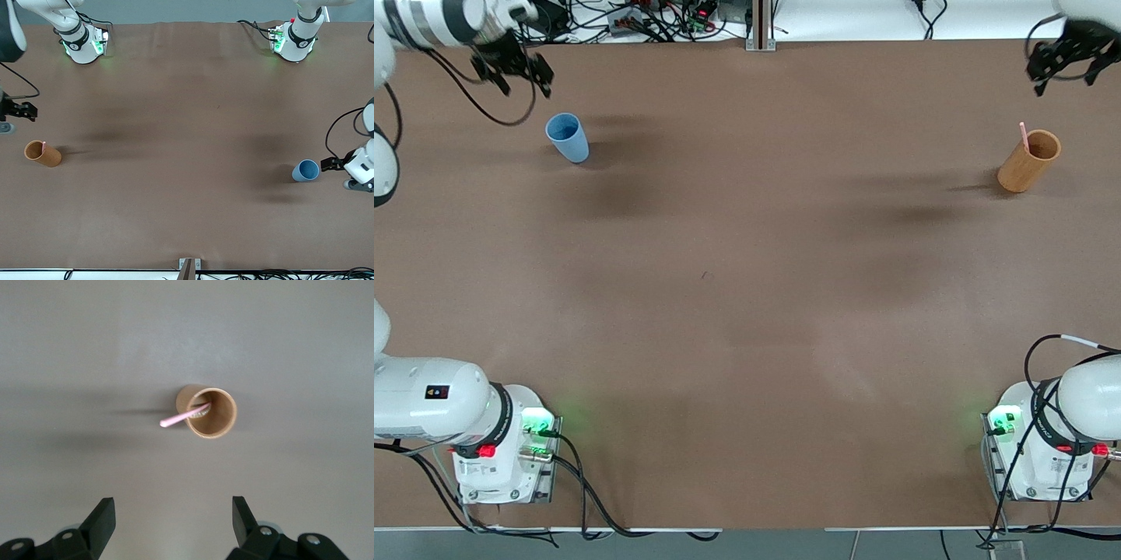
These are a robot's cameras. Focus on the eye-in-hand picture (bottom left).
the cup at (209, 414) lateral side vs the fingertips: right
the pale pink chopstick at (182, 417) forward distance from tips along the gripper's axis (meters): 0.16
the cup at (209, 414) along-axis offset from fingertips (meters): 0.29
